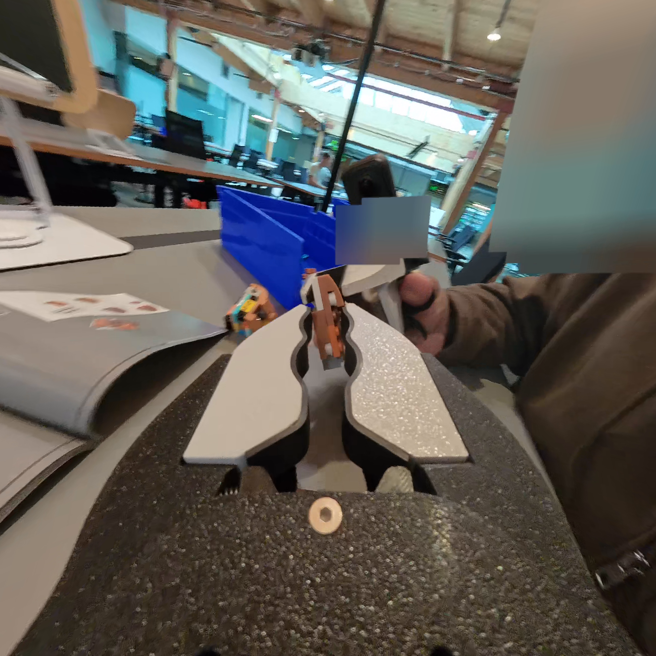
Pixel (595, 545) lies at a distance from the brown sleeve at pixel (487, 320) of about 0.229 metres.
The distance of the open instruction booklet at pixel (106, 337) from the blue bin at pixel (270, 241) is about 0.249 metres.
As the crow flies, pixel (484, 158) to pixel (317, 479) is 6.239 metres.
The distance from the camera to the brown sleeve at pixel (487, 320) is 0.353 metres.
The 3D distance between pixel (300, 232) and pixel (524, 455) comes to 0.629 metres.
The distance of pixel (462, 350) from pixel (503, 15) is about 5.391 metres.
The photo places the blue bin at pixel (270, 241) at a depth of 0.382 metres.
